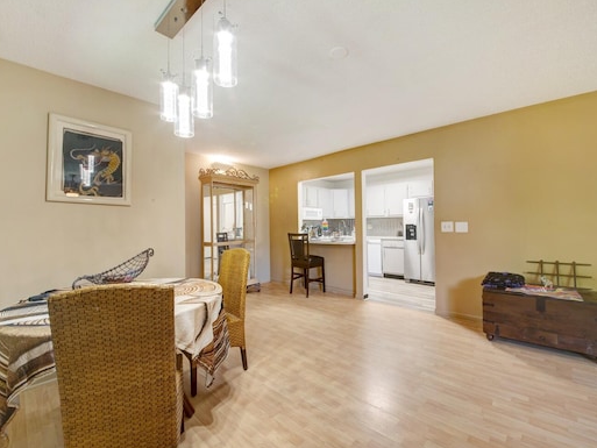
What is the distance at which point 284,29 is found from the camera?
66.6 inches

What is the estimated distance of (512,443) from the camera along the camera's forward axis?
146 cm

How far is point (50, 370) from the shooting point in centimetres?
107

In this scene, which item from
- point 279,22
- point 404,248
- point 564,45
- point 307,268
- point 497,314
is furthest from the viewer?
point 404,248

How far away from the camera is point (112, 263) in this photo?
7.63 ft

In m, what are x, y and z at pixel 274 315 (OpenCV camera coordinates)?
(-0.35, 1.24, 3.47)

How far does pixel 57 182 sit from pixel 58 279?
2.65ft

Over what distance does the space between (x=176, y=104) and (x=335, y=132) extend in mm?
2293

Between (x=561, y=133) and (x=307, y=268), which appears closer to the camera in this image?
(x=561, y=133)

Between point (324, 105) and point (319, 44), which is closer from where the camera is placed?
point (319, 44)

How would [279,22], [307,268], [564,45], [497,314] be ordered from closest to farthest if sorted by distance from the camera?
[279,22] → [564,45] → [497,314] → [307,268]

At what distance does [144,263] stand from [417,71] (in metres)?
2.72

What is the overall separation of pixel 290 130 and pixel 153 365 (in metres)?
3.11

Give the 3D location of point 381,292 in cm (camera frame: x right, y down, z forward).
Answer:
(146, 123, 472)

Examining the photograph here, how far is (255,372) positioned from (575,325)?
281 centimetres

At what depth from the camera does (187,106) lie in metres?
1.79

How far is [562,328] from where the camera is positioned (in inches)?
95.3

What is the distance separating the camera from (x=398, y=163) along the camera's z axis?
390 cm

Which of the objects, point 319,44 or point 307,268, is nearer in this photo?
point 319,44

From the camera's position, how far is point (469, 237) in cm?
333

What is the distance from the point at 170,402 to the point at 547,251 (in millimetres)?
3712

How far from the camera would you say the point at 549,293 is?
2.55 meters

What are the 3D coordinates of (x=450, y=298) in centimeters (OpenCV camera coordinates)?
(196, 97, 345)
